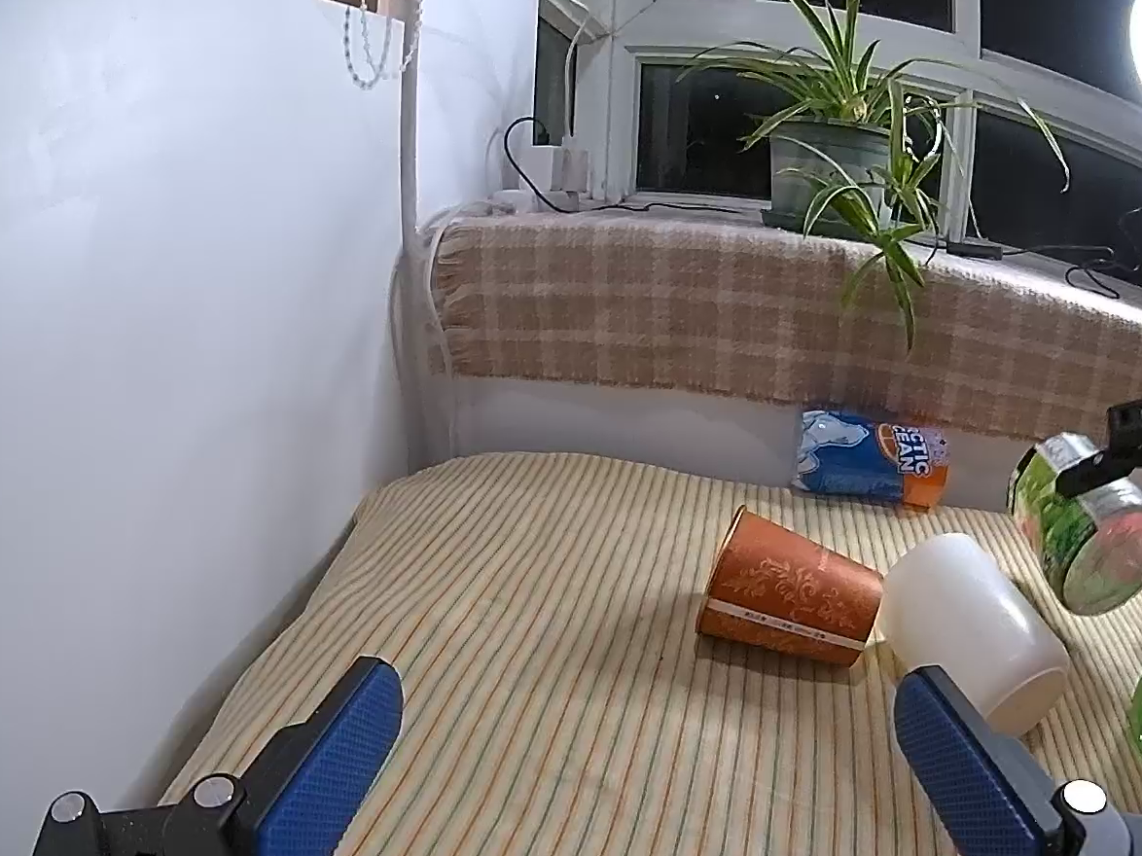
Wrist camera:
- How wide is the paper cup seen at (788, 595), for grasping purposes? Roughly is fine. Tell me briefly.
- Approximately 6cm.
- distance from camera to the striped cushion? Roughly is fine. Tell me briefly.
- Estimated at 21cm.
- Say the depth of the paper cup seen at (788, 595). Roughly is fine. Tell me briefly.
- Looks like 28cm.
